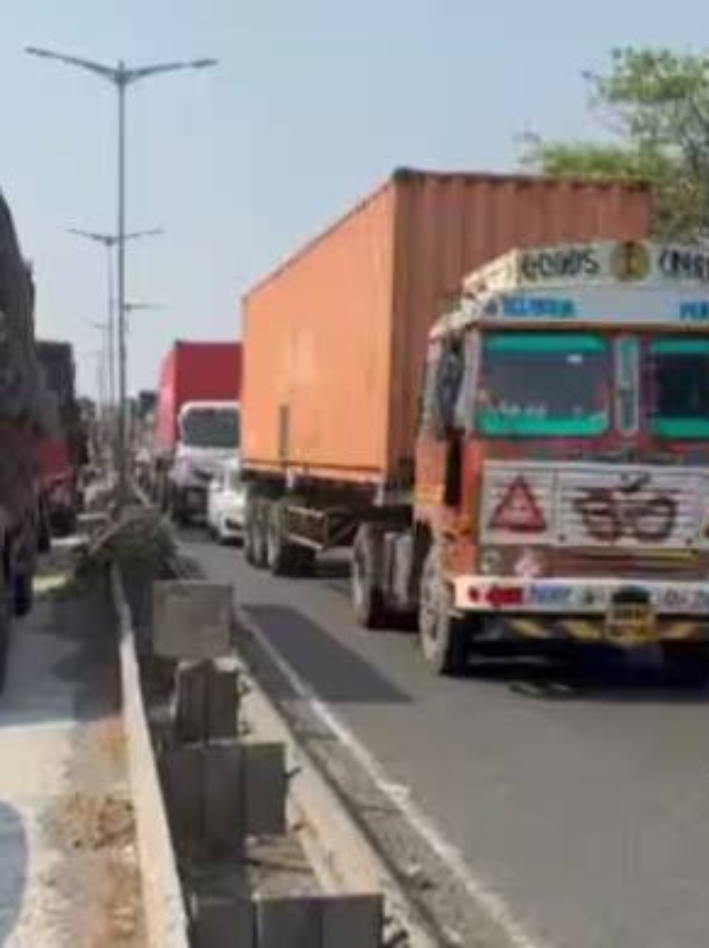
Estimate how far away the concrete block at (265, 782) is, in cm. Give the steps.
Edge pixels: (265, 740), (265, 835)
Physical size ≈ 38.6 cm
Size in the image = 835 − 740 = 95 px
Focal length ≈ 1980 px
Depth = focal length × physical size ÷ size in the image = 1980 × 38.6 ÷ 95 = 804.5 cm
